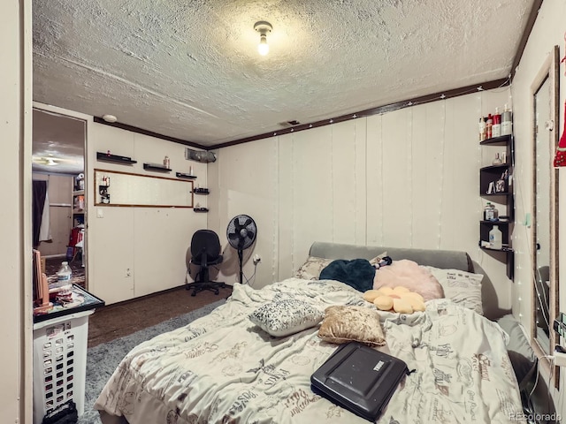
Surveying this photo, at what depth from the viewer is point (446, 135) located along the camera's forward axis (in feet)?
8.63

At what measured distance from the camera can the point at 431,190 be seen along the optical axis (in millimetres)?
2705

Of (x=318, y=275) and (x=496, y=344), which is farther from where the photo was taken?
(x=318, y=275)

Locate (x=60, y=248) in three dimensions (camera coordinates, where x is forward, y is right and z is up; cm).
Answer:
(306, -258, -43)

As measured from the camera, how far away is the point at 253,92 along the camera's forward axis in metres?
2.62

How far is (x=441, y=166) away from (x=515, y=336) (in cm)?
156

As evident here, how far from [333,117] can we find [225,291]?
3009mm

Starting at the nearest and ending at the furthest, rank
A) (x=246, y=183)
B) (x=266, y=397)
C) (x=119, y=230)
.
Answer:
(x=266, y=397) → (x=119, y=230) → (x=246, y=183)

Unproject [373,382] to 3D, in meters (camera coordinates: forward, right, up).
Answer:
(1.07, 0.37, -0.69)

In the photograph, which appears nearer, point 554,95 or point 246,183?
point 554,95

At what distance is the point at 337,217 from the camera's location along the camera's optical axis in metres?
3.31

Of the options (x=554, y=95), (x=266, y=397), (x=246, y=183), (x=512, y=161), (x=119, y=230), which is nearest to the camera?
(x=266, y=397)

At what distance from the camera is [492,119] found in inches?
89.4

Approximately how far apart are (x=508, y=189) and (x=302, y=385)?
7.58 feet

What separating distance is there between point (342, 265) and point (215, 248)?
7.16ft

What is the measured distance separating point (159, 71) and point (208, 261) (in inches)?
105

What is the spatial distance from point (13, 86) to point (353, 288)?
240cm

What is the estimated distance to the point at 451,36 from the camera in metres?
1.79

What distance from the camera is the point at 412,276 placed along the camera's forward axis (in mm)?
2299

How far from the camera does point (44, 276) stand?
1483mm

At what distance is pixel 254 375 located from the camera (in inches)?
46.3

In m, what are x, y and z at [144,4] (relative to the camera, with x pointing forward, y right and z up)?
(1.53, -0.80, 1.20)

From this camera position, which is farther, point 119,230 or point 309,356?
point 119,230
